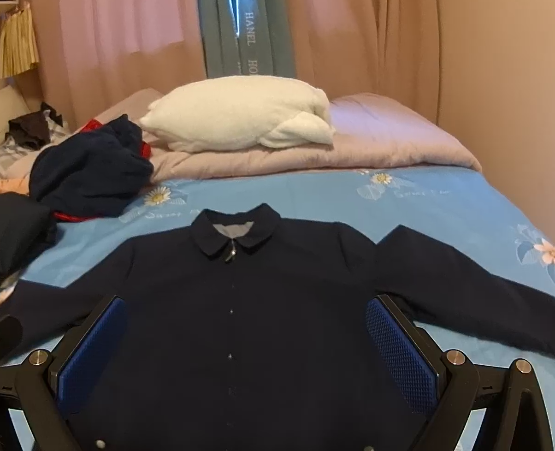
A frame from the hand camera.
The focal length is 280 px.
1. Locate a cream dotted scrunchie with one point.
I can't find the cream dotted scrunchie in this picture.
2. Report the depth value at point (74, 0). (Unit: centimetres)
The distance between the lens and point (74, 0) is 83.9 cm.
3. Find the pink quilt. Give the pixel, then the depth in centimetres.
(387, 143), 76.5 cm
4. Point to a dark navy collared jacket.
(249, 313)
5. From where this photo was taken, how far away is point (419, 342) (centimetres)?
The distance between the lens and point (419, 342) is 8.2 cm.
